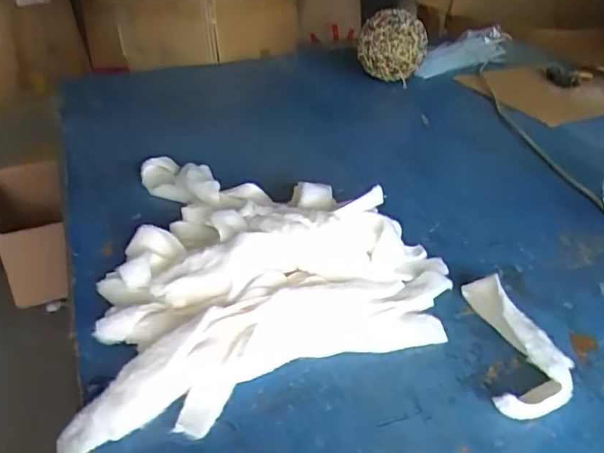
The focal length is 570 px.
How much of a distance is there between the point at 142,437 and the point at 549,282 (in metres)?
0.495

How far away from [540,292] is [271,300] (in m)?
0.334

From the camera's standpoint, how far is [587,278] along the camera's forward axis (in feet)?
2.250

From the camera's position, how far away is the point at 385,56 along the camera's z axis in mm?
1401

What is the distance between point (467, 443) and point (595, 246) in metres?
0.398

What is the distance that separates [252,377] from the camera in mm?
530

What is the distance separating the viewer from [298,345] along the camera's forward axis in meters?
0.552

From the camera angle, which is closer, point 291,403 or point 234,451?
point 234,451

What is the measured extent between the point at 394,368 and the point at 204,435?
19.1cm

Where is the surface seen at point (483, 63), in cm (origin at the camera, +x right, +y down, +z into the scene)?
(51.8, -46.5, 161.3)

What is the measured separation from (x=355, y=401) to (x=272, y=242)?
0.652ft

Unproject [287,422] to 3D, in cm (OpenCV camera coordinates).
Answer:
(-1.2, 17.0, 48.7)

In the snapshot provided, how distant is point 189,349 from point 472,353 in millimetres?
278

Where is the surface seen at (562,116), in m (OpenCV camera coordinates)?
(0.651, -0.274, 1.402)

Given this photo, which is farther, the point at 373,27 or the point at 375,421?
the point at 373,27

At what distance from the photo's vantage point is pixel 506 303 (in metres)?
0.585

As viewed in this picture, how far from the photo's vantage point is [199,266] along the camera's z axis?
59.7 cm

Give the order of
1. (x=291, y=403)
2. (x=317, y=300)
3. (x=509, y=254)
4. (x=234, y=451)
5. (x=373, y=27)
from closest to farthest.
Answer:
(x=234, y=451), (x=291, y=403), (x=317, y=300), (x=509, y=254), (x=373, y=27)

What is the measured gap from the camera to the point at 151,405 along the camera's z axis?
48.6 cm

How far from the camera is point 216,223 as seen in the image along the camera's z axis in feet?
2.169

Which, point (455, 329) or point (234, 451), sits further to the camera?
point (455, 329)

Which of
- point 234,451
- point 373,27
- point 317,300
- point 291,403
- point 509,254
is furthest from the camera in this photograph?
point 373,27

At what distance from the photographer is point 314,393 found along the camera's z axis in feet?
1.687
